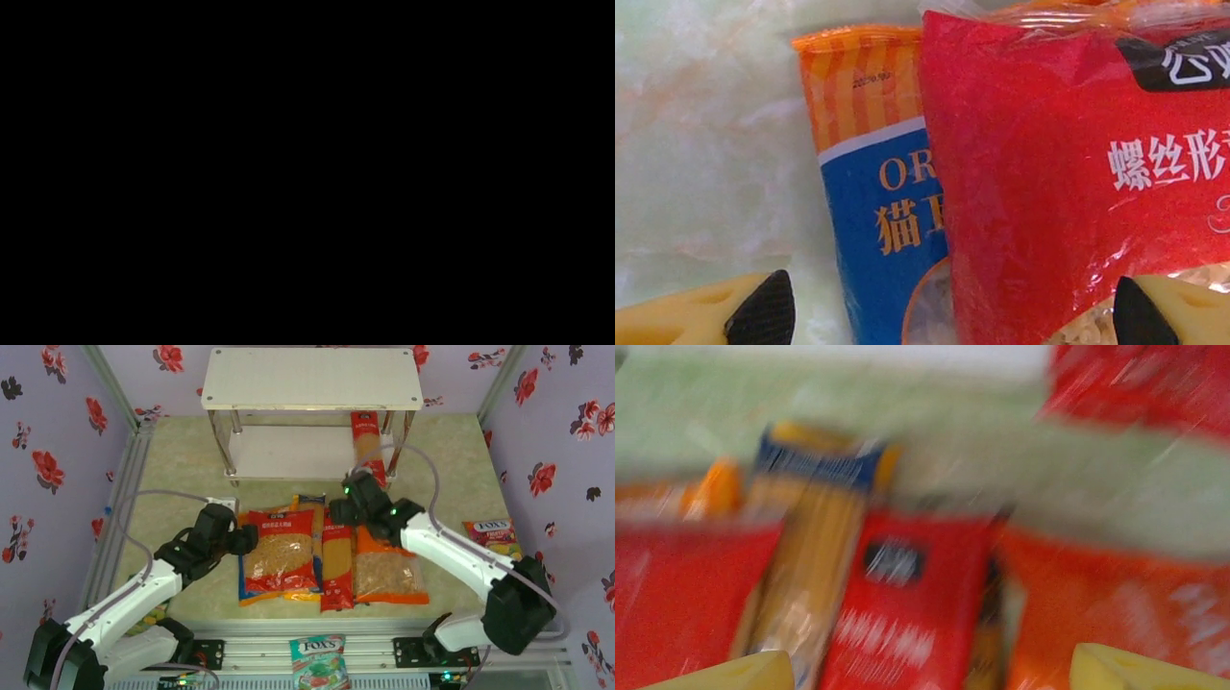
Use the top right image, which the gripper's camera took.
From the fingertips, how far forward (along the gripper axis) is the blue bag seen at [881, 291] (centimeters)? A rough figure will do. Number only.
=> 4
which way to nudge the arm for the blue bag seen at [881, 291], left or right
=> left
